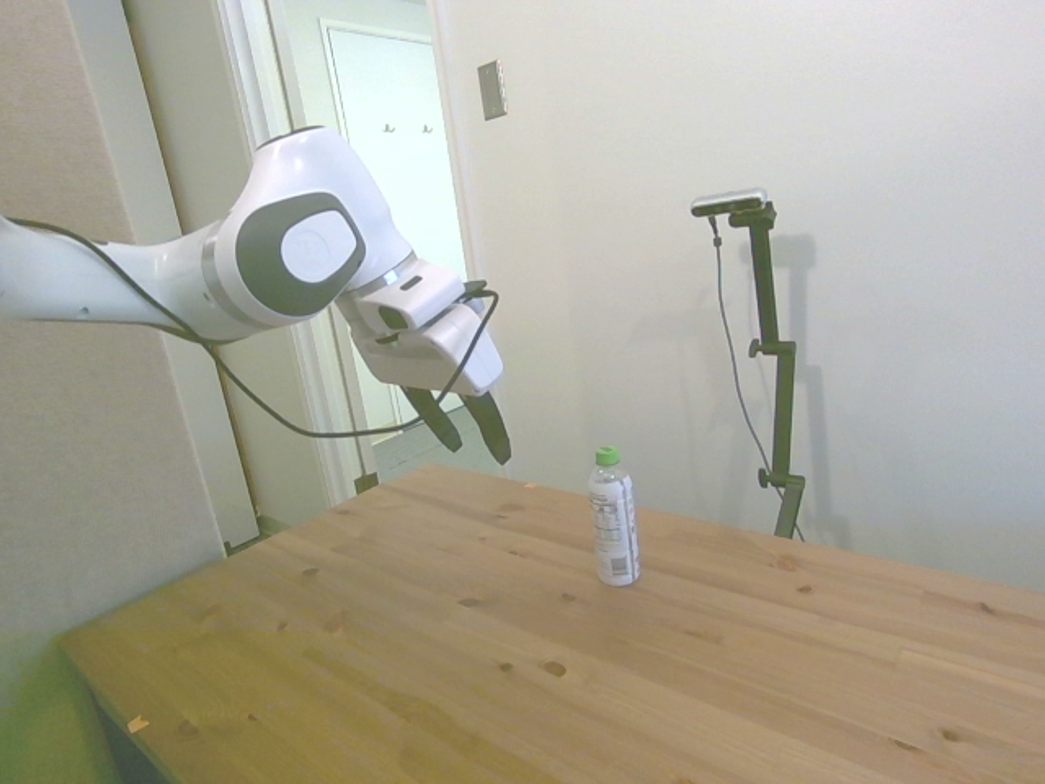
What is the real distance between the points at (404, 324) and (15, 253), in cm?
27.0
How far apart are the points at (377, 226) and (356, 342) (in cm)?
16.3
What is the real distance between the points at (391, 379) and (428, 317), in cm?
16.2
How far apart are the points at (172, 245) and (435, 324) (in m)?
0.23
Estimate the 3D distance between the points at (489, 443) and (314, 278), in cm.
23.4
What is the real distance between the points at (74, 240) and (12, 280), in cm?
7.6
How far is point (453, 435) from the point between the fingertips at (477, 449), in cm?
4.2
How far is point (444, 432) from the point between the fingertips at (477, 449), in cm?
4.6
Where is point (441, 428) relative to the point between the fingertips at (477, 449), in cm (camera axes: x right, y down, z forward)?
-4.1, -2.2, 1.6
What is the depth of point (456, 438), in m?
0.72
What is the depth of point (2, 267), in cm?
41.2
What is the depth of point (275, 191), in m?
0.50
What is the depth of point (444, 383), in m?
0.60
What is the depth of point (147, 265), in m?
0.54
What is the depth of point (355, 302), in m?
0.57
